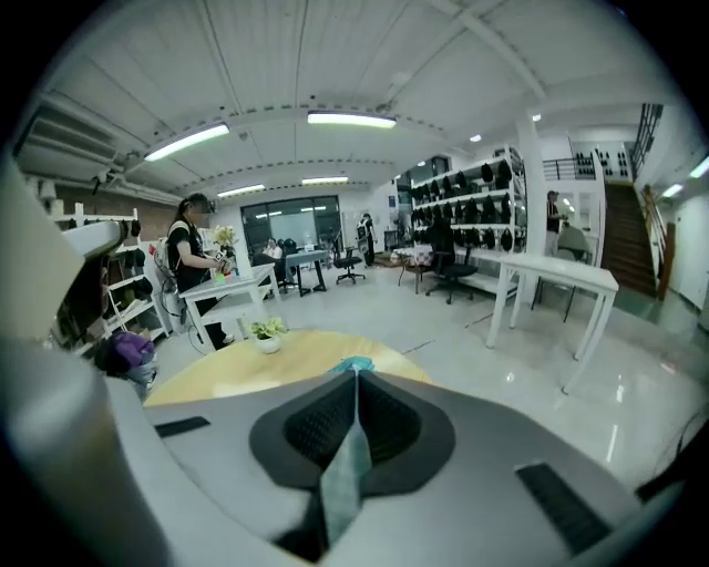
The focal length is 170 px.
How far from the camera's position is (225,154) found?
2137 millimetres

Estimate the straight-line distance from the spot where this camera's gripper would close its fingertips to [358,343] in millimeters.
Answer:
289

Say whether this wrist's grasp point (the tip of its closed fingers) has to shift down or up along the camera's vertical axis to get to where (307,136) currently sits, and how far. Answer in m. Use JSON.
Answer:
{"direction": "up", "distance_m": 2.785}

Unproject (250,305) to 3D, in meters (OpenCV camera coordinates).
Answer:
(-0.773, 0.124, 1.089)

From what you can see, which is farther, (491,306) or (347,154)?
(347,154)

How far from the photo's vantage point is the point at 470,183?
1.951 meters

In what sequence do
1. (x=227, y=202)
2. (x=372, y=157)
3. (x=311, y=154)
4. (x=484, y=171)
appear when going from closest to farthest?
(x=484, y=171) → (x=311, y=154) → (x=372, y=157) → (x=227, y=202)

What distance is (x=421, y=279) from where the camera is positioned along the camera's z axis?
319.7 cm

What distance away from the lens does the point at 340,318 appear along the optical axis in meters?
2.129

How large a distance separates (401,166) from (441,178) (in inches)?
84.55

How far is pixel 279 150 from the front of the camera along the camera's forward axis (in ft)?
8.481

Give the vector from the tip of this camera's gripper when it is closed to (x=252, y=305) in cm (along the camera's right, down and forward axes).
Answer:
(-75.5, 7.1, 98.0)

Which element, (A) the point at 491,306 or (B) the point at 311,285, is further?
(B) the point at 311,285

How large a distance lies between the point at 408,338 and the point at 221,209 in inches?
247.37

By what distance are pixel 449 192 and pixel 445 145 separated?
146.4 centimetres

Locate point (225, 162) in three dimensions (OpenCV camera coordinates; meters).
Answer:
(-2.691, -2.564, 2.384)

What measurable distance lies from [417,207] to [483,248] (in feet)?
5.000

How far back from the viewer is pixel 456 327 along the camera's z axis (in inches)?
62.88

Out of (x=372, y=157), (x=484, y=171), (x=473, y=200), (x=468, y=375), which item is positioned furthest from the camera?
(x=372, y=157)

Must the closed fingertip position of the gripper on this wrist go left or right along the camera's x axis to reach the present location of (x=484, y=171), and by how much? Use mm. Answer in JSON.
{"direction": "right", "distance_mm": 1620}

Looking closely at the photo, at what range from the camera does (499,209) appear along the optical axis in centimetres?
167.8

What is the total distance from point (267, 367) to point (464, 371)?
1330mm

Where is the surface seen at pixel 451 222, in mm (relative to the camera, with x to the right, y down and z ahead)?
(1526, -1075, 2413)

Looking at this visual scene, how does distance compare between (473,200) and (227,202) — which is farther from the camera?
(227,202)

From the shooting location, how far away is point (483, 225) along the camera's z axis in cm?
186.5

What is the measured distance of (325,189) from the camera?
4.891 m

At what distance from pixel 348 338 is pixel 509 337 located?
1764 mm
